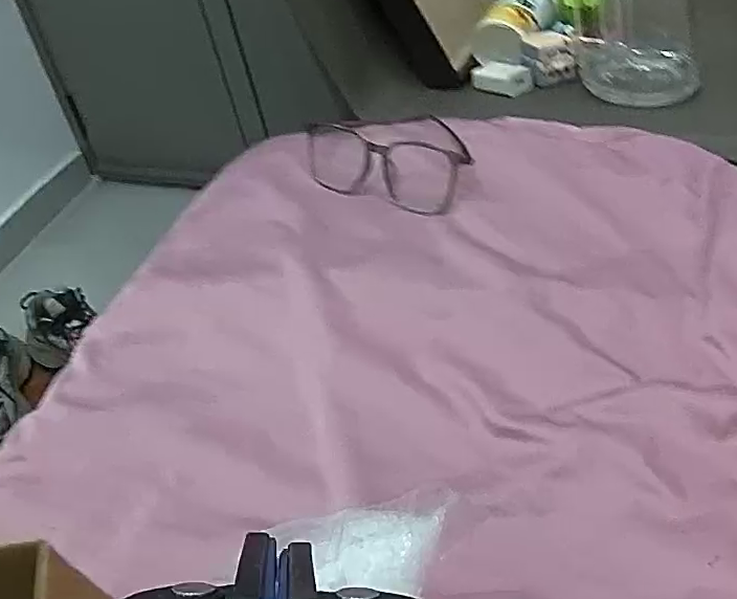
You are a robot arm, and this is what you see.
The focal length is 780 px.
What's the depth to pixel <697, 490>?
14.1 inches.
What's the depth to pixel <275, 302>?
20.1 inches.
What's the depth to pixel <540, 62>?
29.3 inches.
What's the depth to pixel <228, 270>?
21.6 inches.
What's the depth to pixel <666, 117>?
26.2 inches.
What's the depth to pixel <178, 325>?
20.4 inches.
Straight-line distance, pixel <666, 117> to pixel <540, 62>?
5.6 inches.
